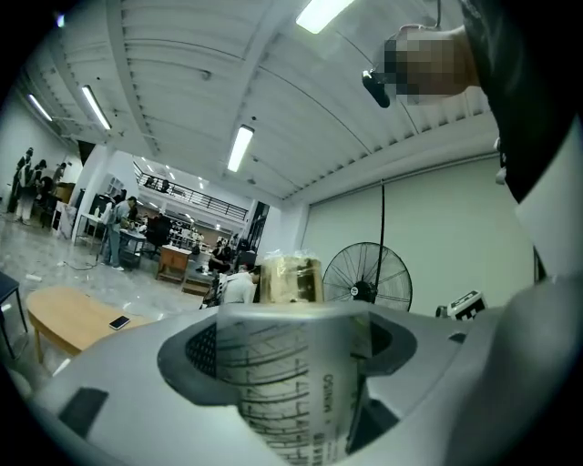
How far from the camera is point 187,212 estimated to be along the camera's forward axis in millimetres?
4561

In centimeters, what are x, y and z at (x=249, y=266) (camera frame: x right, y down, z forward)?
(-127.0, 96.1, 390.4)

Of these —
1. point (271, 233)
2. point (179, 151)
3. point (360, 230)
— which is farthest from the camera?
point (271, 233)

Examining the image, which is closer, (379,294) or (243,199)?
(379,294)

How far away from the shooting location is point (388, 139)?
4.666 ft

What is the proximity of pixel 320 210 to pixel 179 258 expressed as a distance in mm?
3303

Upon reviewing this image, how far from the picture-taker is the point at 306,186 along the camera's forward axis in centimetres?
314.8

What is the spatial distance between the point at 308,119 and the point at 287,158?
3.033ft

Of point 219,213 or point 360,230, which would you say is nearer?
point 360,230

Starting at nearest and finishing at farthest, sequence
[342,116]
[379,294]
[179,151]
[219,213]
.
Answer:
[379,294]
[342,116]
[179,151]
[219,213]

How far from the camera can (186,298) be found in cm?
207.6

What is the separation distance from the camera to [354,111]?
1216 millimetres

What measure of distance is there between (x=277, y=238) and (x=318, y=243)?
58.42 inches

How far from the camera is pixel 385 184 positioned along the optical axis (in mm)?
1781

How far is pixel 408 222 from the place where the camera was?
4.563ft

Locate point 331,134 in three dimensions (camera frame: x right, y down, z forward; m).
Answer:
(0.546, -1.399, 1.641)

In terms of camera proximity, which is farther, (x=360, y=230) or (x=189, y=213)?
(x=189, y=213)

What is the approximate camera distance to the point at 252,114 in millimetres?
1506

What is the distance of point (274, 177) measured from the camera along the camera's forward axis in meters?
3.033

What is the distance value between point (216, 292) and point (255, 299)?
0.411 meters

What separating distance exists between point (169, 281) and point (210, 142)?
10.223ft

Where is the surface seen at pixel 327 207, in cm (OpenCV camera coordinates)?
(73.6, -54.0, 278.7)

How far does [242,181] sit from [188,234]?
273.0 centimetres
